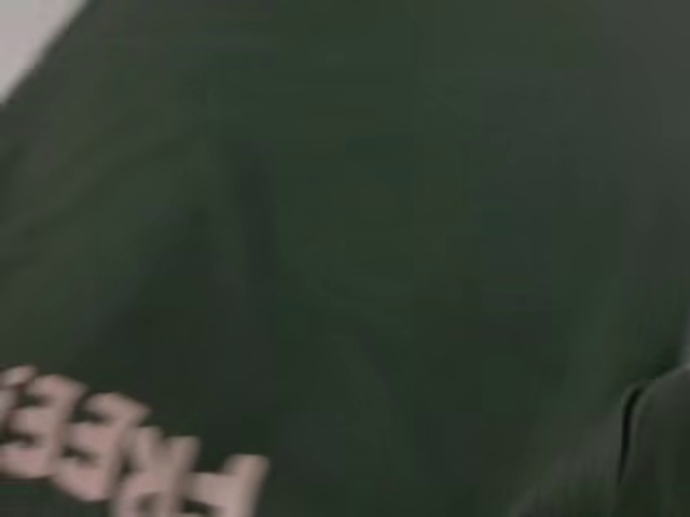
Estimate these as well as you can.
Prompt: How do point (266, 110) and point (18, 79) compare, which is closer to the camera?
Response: point (266, 110)

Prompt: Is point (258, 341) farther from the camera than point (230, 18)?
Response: no

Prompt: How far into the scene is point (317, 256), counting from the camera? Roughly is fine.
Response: 372 millimetres

